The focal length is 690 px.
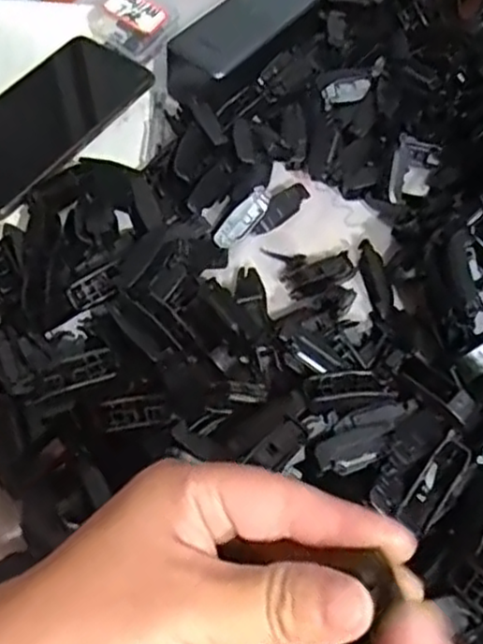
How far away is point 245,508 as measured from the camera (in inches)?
8.48

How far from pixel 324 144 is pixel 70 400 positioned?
0.250 metres

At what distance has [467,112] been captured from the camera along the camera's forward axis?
491mm

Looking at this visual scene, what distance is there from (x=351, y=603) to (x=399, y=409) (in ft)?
0.634

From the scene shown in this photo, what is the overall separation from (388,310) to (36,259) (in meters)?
0.216

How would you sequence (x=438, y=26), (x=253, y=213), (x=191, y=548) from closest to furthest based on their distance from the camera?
1. (x=191, y=548)
2. (x=253, y=213)
3. (x=438, y=26)

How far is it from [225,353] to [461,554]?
0.158 meters

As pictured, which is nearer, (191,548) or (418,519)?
(191,548)

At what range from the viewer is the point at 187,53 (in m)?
0.465

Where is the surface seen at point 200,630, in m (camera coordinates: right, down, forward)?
(-0.011, 0.083, 0.194)

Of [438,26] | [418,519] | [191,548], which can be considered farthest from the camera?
[438,26]

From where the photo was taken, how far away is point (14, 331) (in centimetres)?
38.7

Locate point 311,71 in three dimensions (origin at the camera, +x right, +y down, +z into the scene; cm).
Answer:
(5.2, -18.6, 49.7)

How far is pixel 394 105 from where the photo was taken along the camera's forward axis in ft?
1.589

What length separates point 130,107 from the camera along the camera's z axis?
492mm

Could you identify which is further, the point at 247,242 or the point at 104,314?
the point at 247,242

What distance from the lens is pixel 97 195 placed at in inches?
17.40

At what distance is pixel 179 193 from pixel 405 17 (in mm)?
252

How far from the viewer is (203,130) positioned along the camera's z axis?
0.459 metres

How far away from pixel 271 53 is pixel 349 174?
10.9 cm

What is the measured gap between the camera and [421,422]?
1.217 ft

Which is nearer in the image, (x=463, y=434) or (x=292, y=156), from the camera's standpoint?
(x=463, y=434)

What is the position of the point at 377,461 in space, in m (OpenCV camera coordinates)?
(0.070, 0.071, 0.360)
